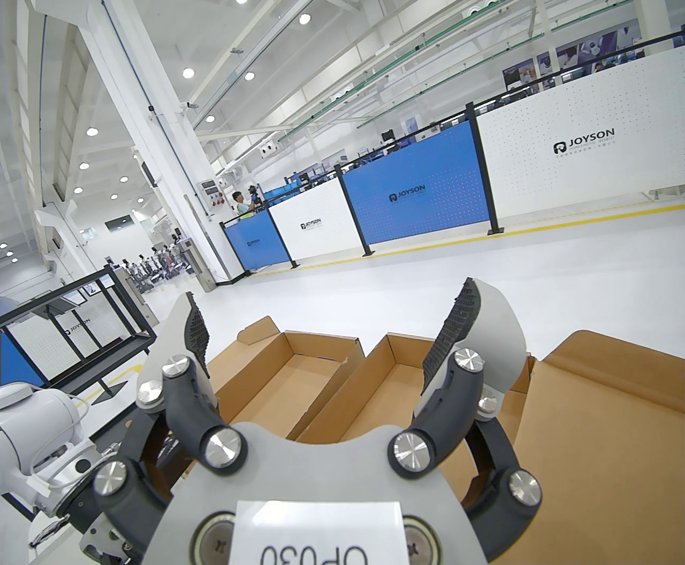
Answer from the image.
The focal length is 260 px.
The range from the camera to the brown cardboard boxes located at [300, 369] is 56.8 cm.
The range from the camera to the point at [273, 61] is 480.7 cm.
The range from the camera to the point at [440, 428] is 6.4 cm.
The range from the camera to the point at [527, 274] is 161.7 cm.
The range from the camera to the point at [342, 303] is 234.1 cm.
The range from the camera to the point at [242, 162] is 582.4 cm.
